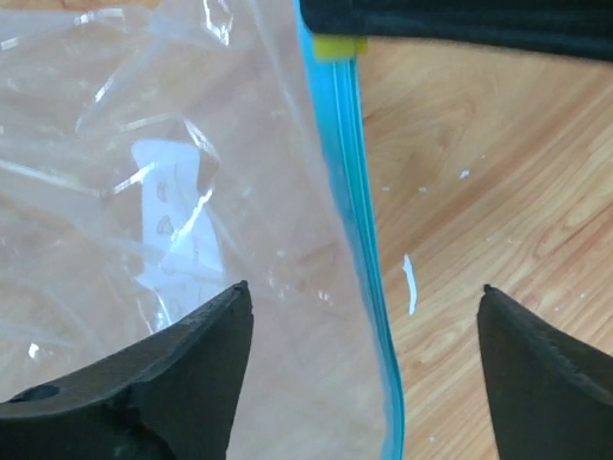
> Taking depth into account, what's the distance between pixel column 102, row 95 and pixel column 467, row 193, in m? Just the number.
0.218
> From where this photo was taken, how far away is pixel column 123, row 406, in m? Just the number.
0.075
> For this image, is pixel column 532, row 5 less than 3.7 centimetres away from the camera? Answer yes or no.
No
